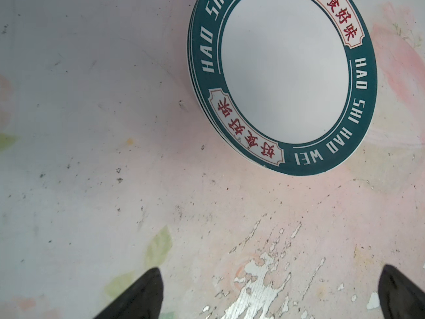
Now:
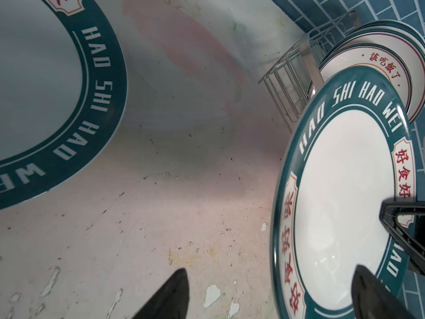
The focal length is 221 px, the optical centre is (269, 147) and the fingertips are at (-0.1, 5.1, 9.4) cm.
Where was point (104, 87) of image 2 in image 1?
[359, 104]
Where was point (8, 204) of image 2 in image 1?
[308, 173]
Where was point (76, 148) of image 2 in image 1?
[338, 146]
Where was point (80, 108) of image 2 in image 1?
[342, 117]
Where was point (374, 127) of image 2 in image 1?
out of view
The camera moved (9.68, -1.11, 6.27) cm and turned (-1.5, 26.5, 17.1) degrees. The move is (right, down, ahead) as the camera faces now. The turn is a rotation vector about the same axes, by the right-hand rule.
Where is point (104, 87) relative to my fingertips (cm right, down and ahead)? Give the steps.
Match in image 1: (359, 104)
Lens distortion: small
Without the rotation = (359, 104) rotated by (1.5, -26.5, -17.1) degrees = (238, 92)
Disparity in x = 238 - 104 = 134 px
Pixels from centre = 238 - 269 = -31 px
Depth = (focal length × move right - pixels from centre × move ahead) / disparity = (221 × 9.68 - (-31) × 6.27) / 134 = (2139.28 - (-194.37)) / 134 = 2333.65 / 134 = 17.4 cm
Right of the camera ≈ -13.0 cm
Down from the camera ≈ -4.5 cm
From the fingertips = (right, down, depth) - fingertips = (-13.0, -4.5, 17.4) - (-0.1, 5.1, 9.4) = (-12.9, -9.6, 8.0) cm
Between the fingers? no
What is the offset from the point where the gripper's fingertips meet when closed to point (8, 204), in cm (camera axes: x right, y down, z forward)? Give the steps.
Match in image 1: (308, 173)
Lens distortion: small
Without the rotation = (308, 173) rotated by (1.5, -26.5, -17.1) degrees = (211, 170)
Disparity in x = 211 - 8 = 203 px
Pixels from centre = 211 - 269 = -58 px
Depth = (focal length × move right - pixels from centre × move ahead) / disparity = (221 × 9.68 - (-58) × 6.27) / 203 = (2139.28 - (-363.66)) / 203 = 2502.94 / 203 = 12.3 cm
Right of the camera ≈ -14.6 cm
Down from the camera ≈ 2.8 cm
From the fingertips = (right, down, depth) - fingertips = (-14.6, 2.8, 12.3) - (-0.1, 5.1, 9.4) = (-14.5, -2.3, 2.9) cm
Between the fingers? no
